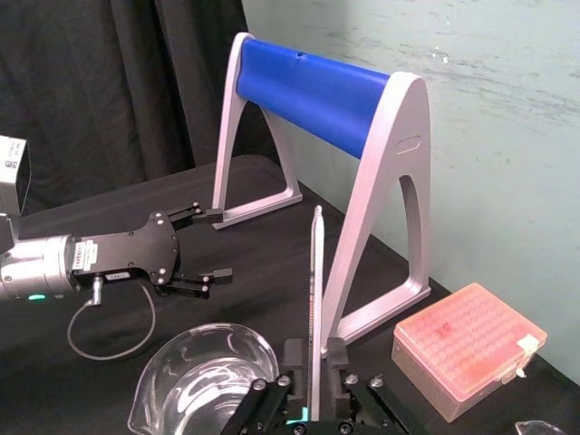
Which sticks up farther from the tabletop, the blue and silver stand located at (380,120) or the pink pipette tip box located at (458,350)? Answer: the blue and silver stand
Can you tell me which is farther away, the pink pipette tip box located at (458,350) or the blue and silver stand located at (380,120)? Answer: the pink pipette tip box
